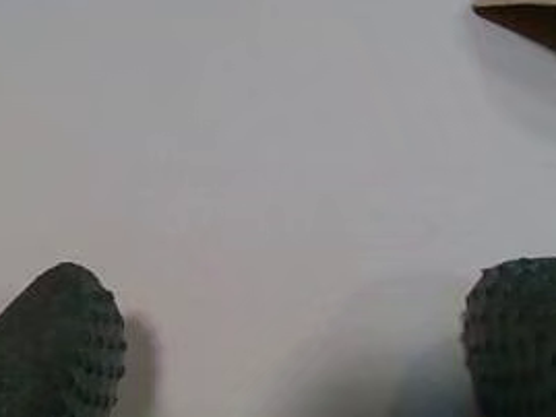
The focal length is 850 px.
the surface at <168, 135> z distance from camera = 0.139 meters
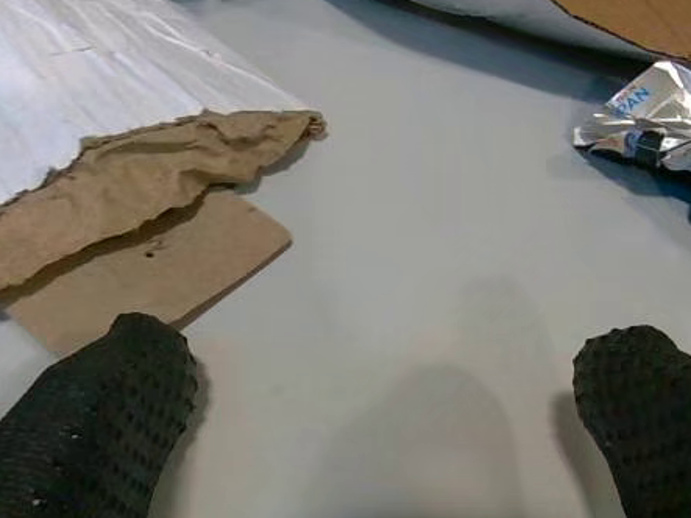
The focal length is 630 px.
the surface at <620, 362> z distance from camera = 0.089 meters
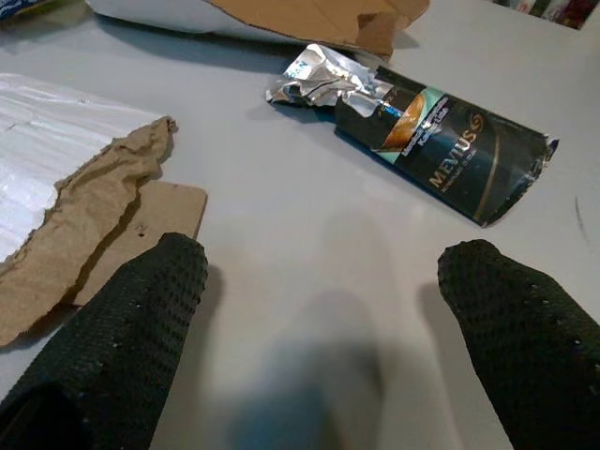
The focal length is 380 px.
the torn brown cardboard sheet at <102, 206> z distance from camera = 0.120 meters
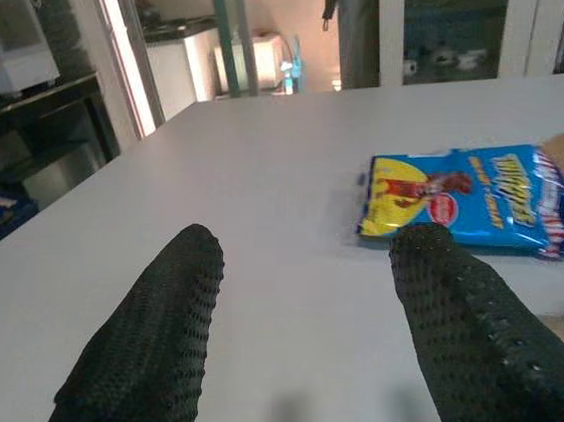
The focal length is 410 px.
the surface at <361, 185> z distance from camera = 0.379 meters
